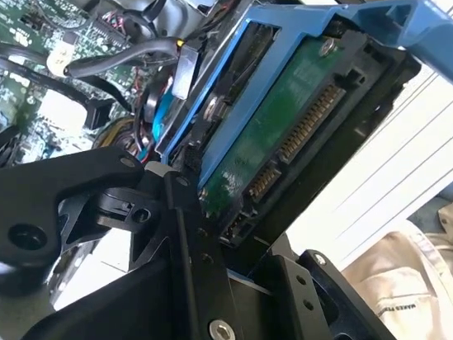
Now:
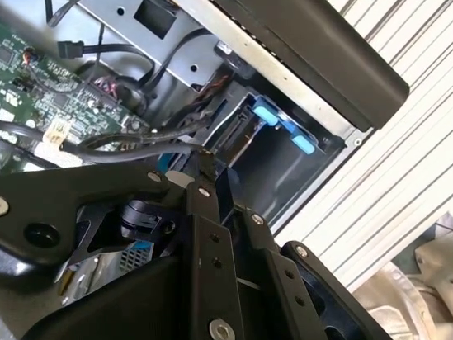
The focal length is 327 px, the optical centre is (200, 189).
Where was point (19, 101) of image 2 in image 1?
[29, 41]
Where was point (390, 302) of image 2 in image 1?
[409, 263]
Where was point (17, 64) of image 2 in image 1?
[25, 0]
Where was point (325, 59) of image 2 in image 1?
out of view
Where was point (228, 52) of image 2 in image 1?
out of view
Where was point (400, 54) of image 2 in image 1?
out of view
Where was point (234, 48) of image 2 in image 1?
out of view
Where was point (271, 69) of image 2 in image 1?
out of view
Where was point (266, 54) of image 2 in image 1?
out of view
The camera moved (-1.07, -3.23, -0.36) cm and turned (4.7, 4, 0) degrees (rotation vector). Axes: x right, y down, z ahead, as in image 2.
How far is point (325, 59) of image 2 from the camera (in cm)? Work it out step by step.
In image 1: out of view, so can't triangulate
Depth by eye ≈ 17.2 cm
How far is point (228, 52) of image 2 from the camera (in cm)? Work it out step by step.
In image 1: out of view, so can't triangulate
Depth by eye ≈ 19.5 cm
